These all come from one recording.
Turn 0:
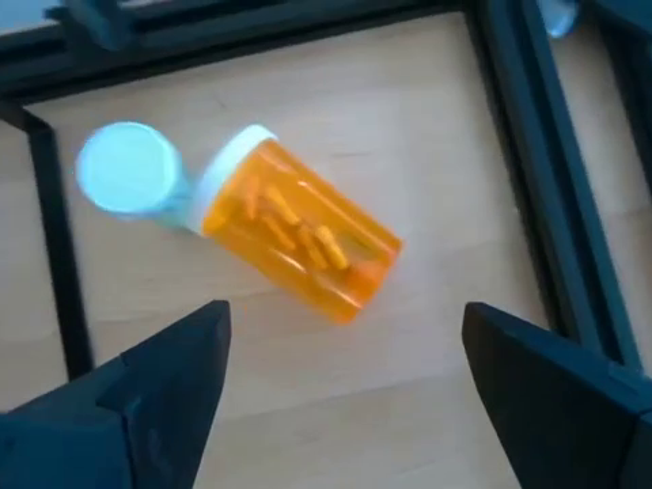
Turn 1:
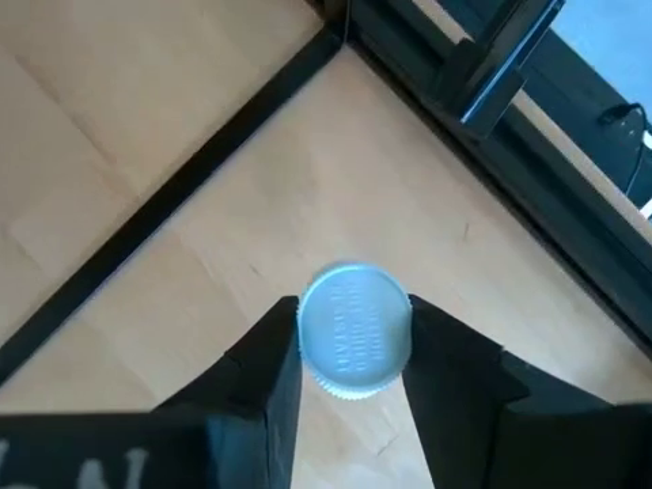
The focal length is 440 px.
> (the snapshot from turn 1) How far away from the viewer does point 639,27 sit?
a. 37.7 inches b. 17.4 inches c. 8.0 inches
a.
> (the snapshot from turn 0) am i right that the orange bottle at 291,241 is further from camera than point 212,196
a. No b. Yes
b.
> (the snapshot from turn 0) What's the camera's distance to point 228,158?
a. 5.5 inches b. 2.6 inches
a.
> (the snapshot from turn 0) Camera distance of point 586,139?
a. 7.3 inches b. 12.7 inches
a.
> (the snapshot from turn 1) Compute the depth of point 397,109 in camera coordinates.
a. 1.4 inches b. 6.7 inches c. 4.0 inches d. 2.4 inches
b.
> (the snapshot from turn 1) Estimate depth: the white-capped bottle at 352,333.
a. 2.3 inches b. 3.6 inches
b.
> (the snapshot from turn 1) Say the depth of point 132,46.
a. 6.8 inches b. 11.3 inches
a.
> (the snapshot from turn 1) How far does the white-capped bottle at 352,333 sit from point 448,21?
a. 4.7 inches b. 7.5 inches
a.
